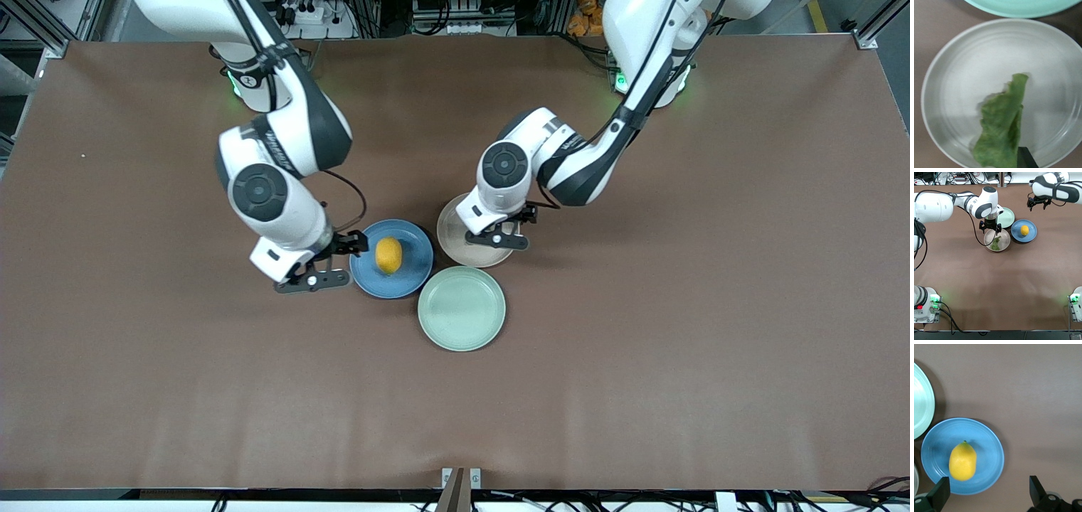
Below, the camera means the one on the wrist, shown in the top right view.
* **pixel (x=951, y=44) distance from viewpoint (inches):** 7
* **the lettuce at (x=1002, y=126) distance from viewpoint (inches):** 8
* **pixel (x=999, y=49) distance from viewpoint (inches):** 8
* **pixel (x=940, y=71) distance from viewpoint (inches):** 8
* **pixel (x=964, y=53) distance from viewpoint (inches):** 8
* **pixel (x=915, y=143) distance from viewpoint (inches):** 10
